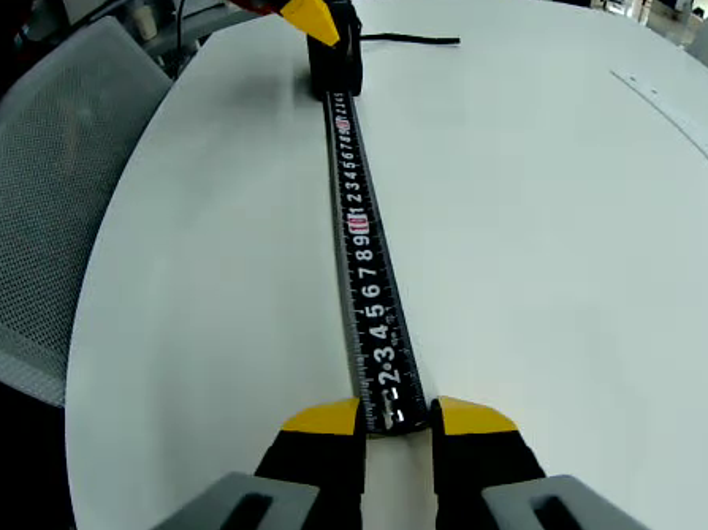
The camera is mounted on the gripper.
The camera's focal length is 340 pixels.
The Euclidean distance from the surface at (532, 291) to the surface at (512, 206) measures 5.8 centimetres.
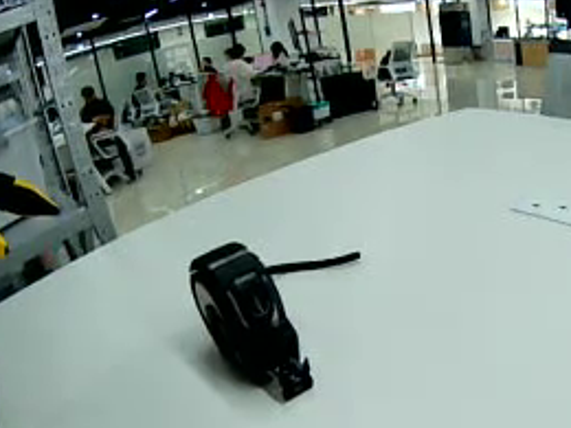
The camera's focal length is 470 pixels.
The Euclidean distance from the surface at (543, 413) to the surface at (240, 187) measures 61.8 centimetres.
